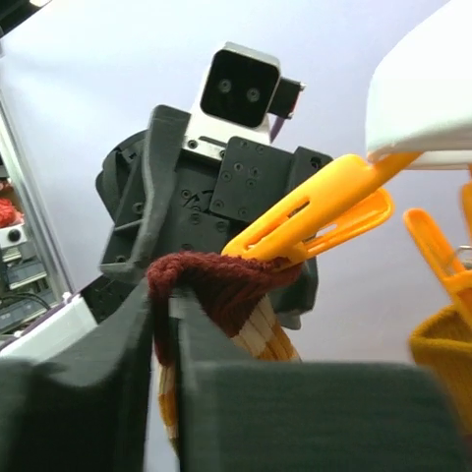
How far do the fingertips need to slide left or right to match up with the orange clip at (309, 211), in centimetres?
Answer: 4.8 centimetres right
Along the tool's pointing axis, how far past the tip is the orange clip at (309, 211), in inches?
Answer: roughly 0.6 inches
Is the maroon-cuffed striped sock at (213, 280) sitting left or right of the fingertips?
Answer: right
